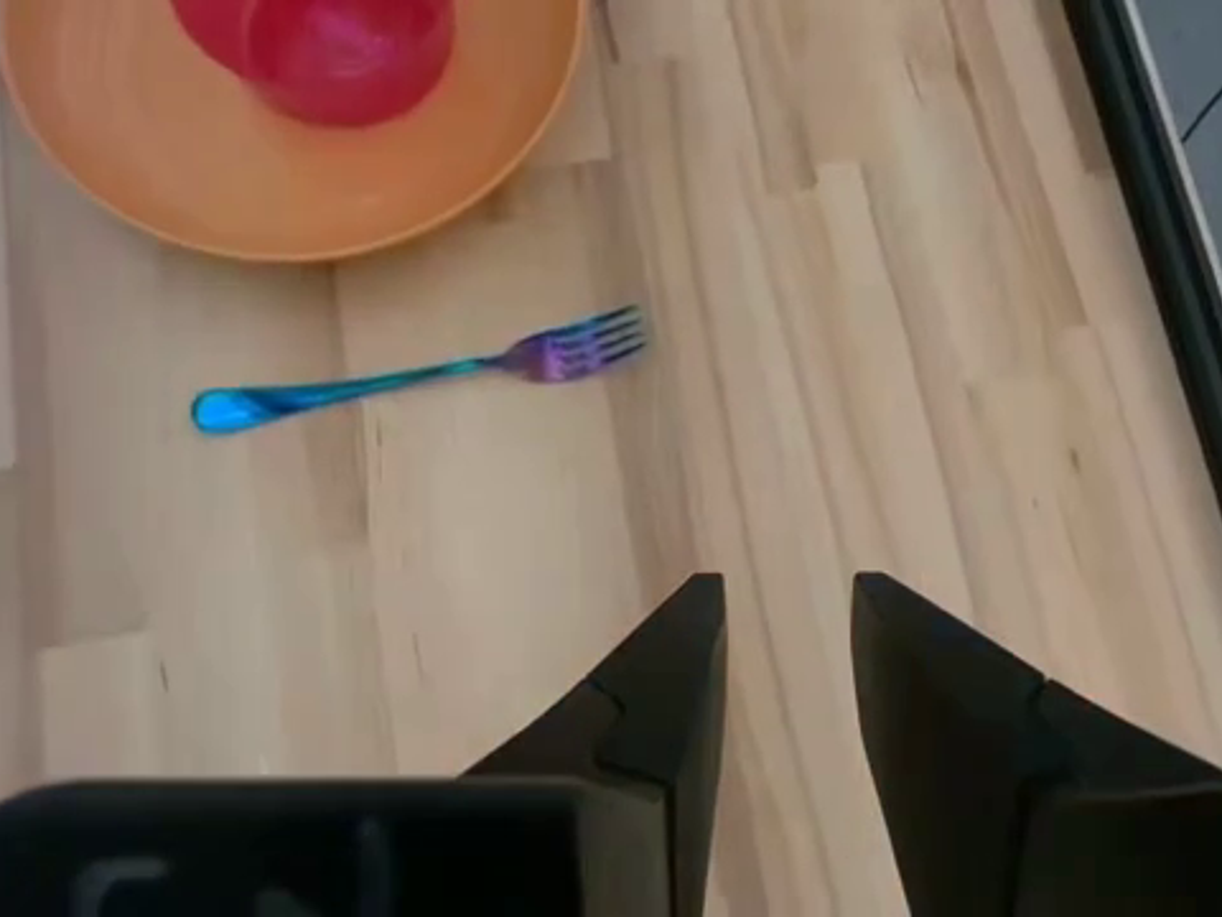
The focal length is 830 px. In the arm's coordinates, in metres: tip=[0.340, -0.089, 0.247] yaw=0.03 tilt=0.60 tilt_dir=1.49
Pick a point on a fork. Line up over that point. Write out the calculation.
Fork: at (571, 352)
Spot straight below the gripper: (704, 648)
Gap right in the picture ≈ -0.060 m
Gap up in the picture ≈ 0.130 m
Picture right, in the arm's axes = (cos(yaw), sin(yaw)) = (cos(0.03), sin(0.03)) = (1.000, 0.030)
Picture up, in the arm's axes = (-sin(yaw), cos(yaw)) = (-0.030, 1.000)
Move = gap right × picture right + gap up × picture up = -0.060 × (1.000, 0.030) + 0.130 × (-0.030, 1.000) = (-0.064, 0.128) m
Target = tip + move = (0.340, -0.089) + (-0.064, 0.128) = (0.276, 0.039) m
Distance to move = √((-0.064)² + 0.128²) = 0.143 m
Lined up before the move (within 0.02 m)? 0.143 ≥ 0.02, so no
